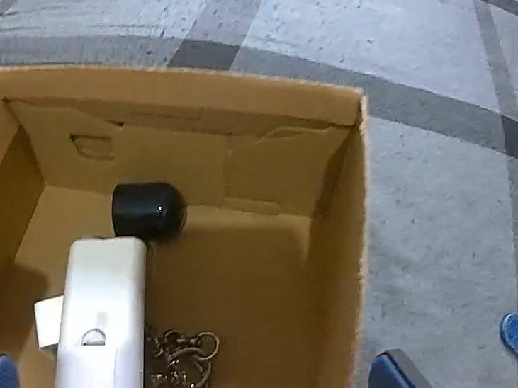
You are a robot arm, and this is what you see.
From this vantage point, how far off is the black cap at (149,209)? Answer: Its depth is about 26.3 centimeters.
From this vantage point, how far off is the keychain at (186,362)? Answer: Its depth is about 24.5 centimeters.
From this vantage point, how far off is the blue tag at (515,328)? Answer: Its depth is about 23.9 centimeters.
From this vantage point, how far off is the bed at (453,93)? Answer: Its depth is about 35.4 centimeters.
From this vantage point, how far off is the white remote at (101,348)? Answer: Its depth is about 20.9 centimeters.
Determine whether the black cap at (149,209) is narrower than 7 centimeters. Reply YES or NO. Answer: YES
